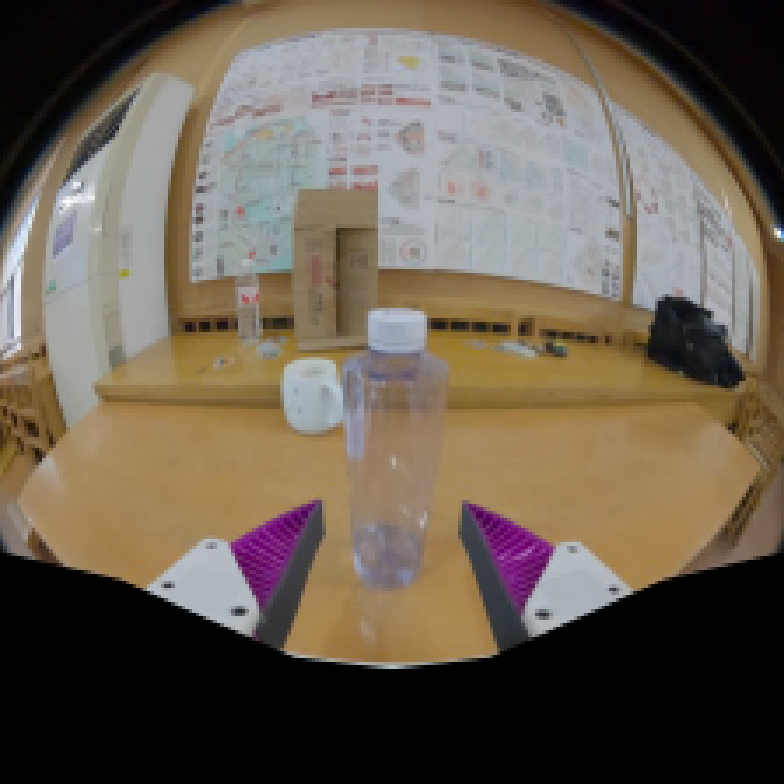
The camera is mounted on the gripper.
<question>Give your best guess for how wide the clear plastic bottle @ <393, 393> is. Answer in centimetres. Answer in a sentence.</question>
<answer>The width across the clear plastic bottle @ <393, 393> works out to 5.5 centimeters.</answer>
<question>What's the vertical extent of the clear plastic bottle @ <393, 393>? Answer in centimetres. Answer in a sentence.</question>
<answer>In this pose, the height of the clear plastic bottle @ <393, 393> is 22.8 centimeters.</answer>
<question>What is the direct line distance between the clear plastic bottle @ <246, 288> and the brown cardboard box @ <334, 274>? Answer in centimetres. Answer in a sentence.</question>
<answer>The straight-line distance between the clear plastic bottle @ <246, 288> and the brown cardboard box @ <334, 274> is 23.2 centimeters.</answer>
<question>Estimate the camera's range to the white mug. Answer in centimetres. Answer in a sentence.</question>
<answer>The photo places the white mug at a depth of 42.7 centimeters.</answer>
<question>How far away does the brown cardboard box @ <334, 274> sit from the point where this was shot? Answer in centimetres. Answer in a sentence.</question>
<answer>From the look of it, the brown cardboard box @ <334, 274> is 71.8 centimeters from the camera.</answer>
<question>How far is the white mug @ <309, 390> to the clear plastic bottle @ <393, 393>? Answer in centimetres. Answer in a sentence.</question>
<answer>Measured point to point, the white mug @ <309, 390> and the clear plastic bottle @ <393, 393> are 29.3 centimeters apart.</answer>
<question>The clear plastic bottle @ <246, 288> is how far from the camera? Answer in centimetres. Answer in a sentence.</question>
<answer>The photo places the clear plastic bottle @ <246, 288> at a depth of 69.3 centimeters.</answer>
